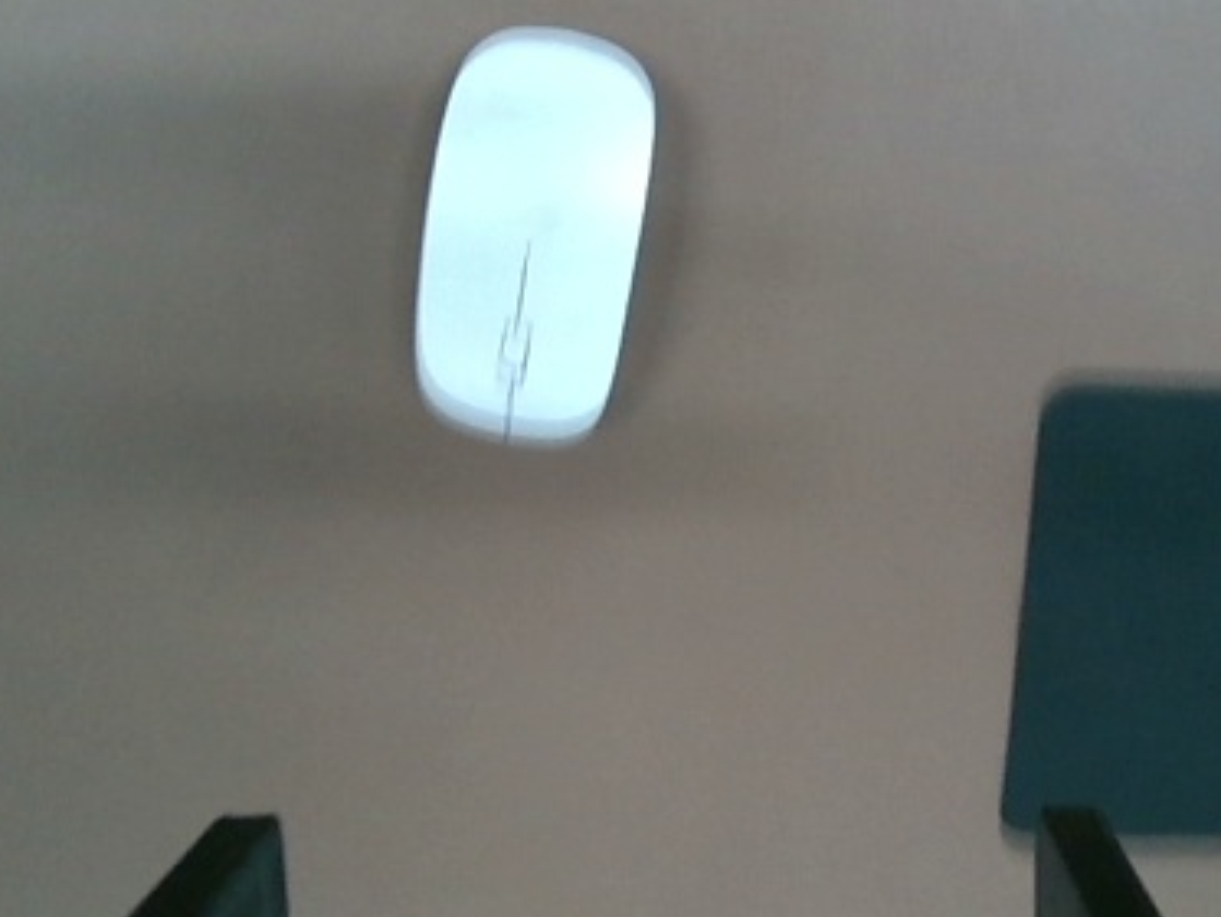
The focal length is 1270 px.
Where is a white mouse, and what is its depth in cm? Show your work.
Position in the image: (535, 207)
Edges: (499, 436), (564, 31)
Span in the image = √((564 − 499)² + (436 − 31)²) = 410 px
True span ≈ 11.6 cm
Distance from the camera = focal length × true span ÷ span in the image = 1270 × 11.6 ÷ 410 = 35.9 cm
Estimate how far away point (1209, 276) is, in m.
0.370
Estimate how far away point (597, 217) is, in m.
0.348
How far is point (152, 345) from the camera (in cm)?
37.4
